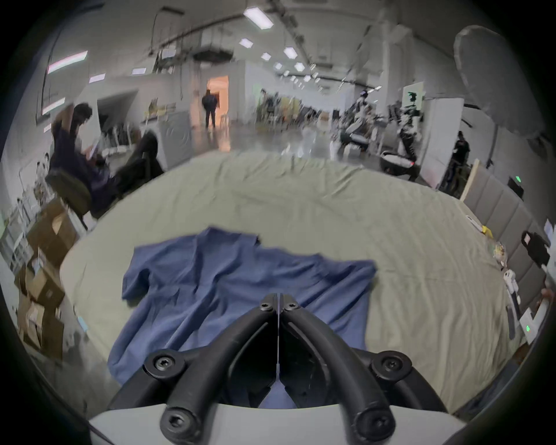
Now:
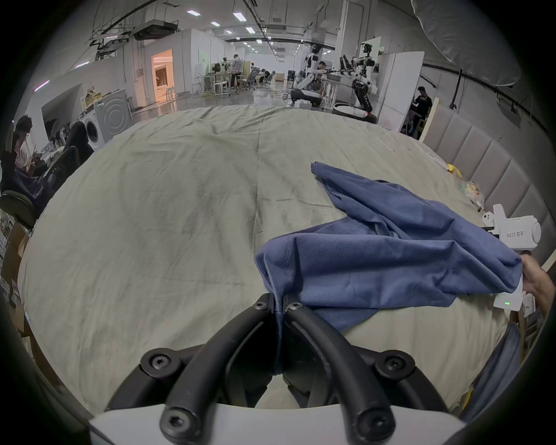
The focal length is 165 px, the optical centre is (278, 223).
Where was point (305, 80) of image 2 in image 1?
[354, 125]
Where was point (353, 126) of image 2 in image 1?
[409, 193]
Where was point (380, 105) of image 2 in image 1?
[422, 153]
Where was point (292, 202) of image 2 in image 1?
[384, 279]
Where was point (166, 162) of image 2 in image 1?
[278, 223]
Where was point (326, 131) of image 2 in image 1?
[393, 205]
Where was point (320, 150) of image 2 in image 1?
[393, 228]
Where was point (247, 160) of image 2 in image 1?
[348, 237]
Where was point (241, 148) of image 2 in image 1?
[340, 223]
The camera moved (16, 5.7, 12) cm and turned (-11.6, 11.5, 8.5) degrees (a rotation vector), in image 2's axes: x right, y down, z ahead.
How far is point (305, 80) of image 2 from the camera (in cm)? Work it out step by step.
In image 1: (354, 125)
Lens distortion: too large to triangulate
Depth by eye ~ 270.9 cm
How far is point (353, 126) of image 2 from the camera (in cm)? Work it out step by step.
In image 1: (409, 193)
Lens distortion: too large to triangulate
Depth by eye ~ 61.9 cm
